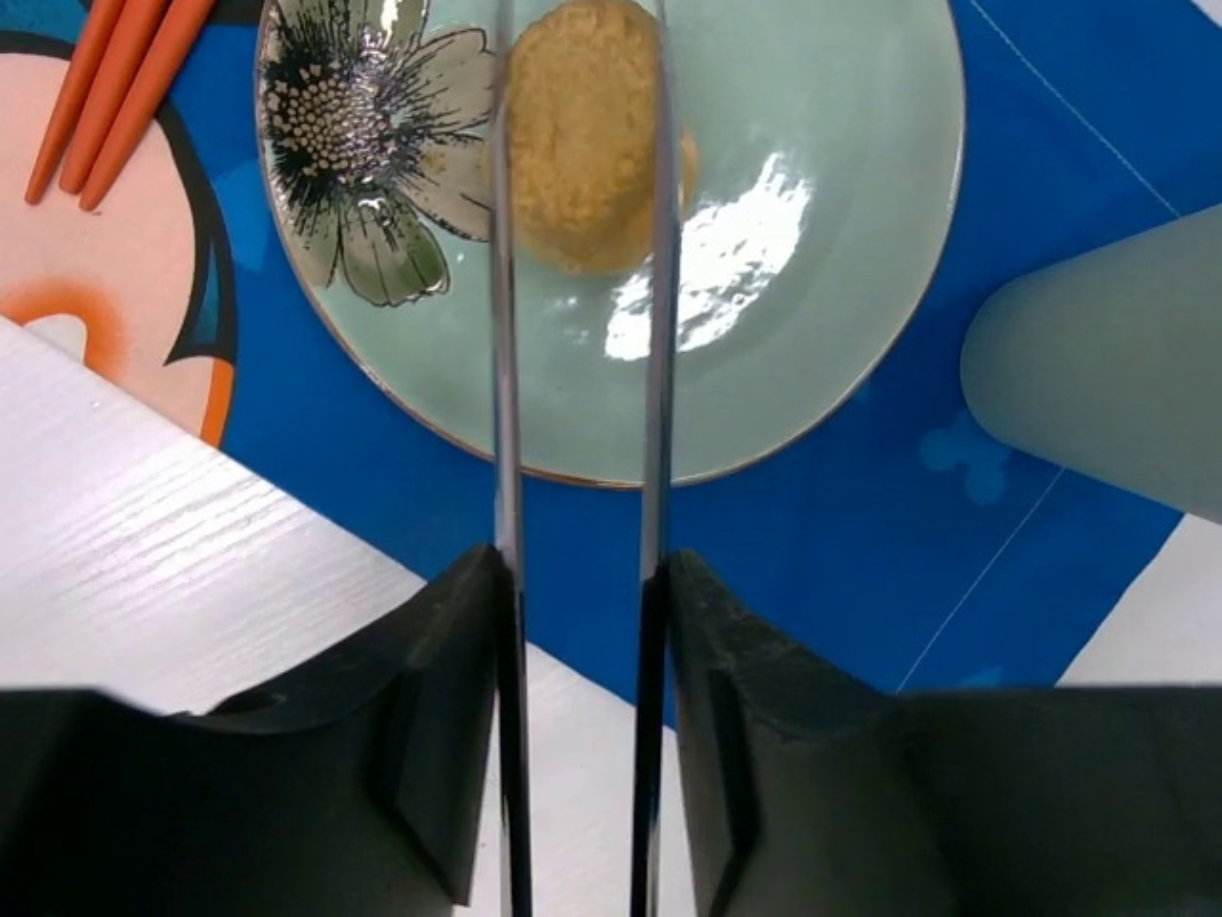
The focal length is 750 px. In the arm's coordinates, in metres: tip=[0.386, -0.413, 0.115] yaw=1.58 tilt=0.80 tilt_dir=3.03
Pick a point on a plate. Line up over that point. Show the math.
Plate: at (821, 106)
Spot straight below the gripper: (564, 492)
Gap right in the image ≈ 0.078 m
Gap up in the image ≈ 0.116 m
Image right, in the arm's axes = (cos(yaw), sin(yaw)) = (cos(1.58), sin(1.58)) = (-0.009, 1.000)
Image up, in the arm's axes = (-sin(yaw), cos(yaw)) = (-1.000, -0.009)
Move = gap right × image right + gap up × image up = 0.078 × (-0.009, 1.000) + 0.116 × (-1.000, -0.009) = (-0.117, 0.077) m
Goal = tip + move = (0.386, -0.413) + (-0.117, 0.077) = (0.269, -0.336) m
Length of the move = √((-0.117)² + 0.077²) = 0.140 m
Lined up before moving (within 0.02 m)? 0.140 ≥ 0.02, so no
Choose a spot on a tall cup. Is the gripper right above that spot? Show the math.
Tall cup: at (1093, 354)
Spot straight below the gripper: (564, 492)
Gap right in the image ≈ 0.124 m
Gap up in the image ≈ 0.040 m
Image right, in the arm's axes = (cos(yaw), sin(yaw)) = (cos(1.58), sin(1.58)) = (-0.009, 1.000)
Image up, in the arm's axes = (-sin(yaw), cos(yaw)) = (-1.000, -0.009)
Move = gap right × image right + gap up × image up = 0.124 × (-0.009, 1.000) + 0.040 × (-1.000, -0.009) = (-0.041, 0.124) m
Goal = tip + move = (0.386, -0.413) + (-0.041, 0.124) = (0.345, -0.289) m
Length of the move = √((-0.041)² + 0.124²) = 0.131 m
Lined up (within 0.02 m)? 0.131 ≥ 0.02, so no
